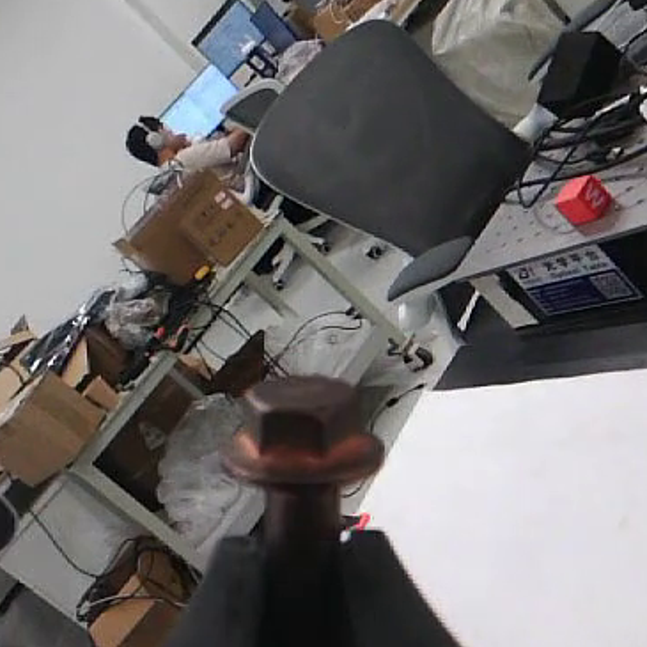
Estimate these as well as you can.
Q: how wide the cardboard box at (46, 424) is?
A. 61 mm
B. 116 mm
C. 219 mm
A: C
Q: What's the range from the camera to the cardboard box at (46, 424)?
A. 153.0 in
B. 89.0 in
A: B
